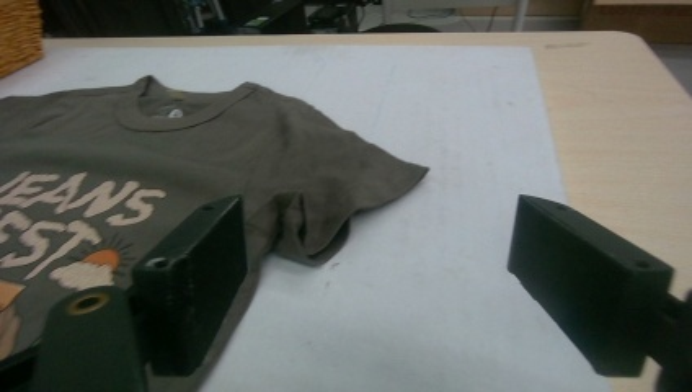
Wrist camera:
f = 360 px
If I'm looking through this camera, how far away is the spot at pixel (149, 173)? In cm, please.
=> It's roughly 25 centimetres from the lens.
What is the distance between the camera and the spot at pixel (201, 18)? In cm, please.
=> Close to 215 centimetres.
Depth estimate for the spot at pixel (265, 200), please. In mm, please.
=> Roughly 219 millimetres.
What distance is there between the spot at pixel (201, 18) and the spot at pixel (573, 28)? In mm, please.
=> Around 2099 millimetres.
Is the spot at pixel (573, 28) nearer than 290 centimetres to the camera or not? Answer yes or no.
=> yes
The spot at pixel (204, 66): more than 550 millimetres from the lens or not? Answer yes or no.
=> no
